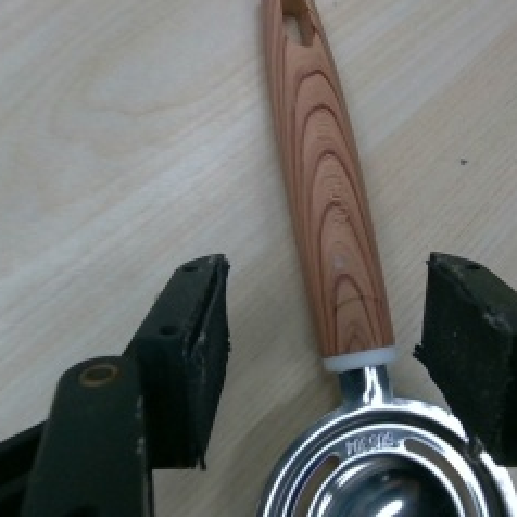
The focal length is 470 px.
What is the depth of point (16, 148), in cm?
13.7
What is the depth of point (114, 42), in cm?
14.6
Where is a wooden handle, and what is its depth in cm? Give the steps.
Location: (329, 205)
Edge pixels: (284, 180), (359, 165)
Size in pixels = √((359 - 284)² + (180 - 165)²) = 76 px
Real size ≈ 2.2 cm
Distance from the camera = focal length · real size / size in pixels = 470 · 2.2 / 76 = 13.6 cm
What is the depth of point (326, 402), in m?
0.139
